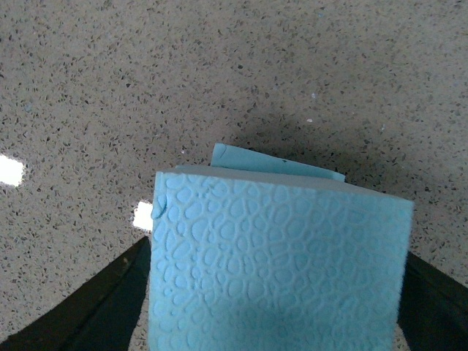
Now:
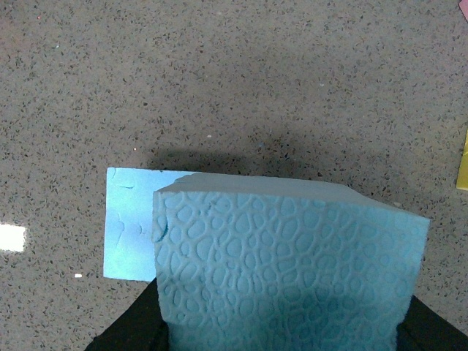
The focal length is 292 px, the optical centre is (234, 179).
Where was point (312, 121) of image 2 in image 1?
[433, 125]
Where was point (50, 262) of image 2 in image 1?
[98, 230]
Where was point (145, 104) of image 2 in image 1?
[239, 66]
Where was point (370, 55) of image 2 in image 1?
out of view
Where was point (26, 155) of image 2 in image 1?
[86, 101]
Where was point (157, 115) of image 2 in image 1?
[252, 83]
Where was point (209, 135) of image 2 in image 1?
[310, 119]
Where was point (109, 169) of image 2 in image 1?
[219, 145]
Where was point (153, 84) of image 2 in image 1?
[254, 44]
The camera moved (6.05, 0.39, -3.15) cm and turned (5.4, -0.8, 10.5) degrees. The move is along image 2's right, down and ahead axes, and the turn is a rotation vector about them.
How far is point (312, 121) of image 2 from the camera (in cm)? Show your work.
Same point in image 1: (433, 125)
Lens distortion: small
Corrected for the turn = (433, 125) rotated by (-5.4, 0.8, -10.5) degrees = (425, 117)
Disparity in x = 425 - 312 = 113 px
Pixels from centre = 425 - 234 = 191 px
Depth = (focal length * move right - pixels from centre * move ahead) / disparity = (292 * 6.05 - 191 * (-3.15)) / 113 = (1766.6 - (-601.65)) / 113 = 2368.25 / 113 = 21.0 cm
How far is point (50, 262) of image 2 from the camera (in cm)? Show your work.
Same point in image 1: (98, 230)
Lens distortion: small
Corrected for the turn = (98, 230) rotated by (-5.4, 0.8, -10.5) degrees = (114, 283)
Disparity in x = 114 - 50 = 64 px
Pixels from centre = 114 - 234 = -120 px
Depth = (focal length * move right - pixels from centre * move ahead) / disparity = (292 * 6.05 - (-120) * (-3.15)) / 64 = (1766.6 - 378) / 64 = 1388.6 / 64 = 21.7 cm
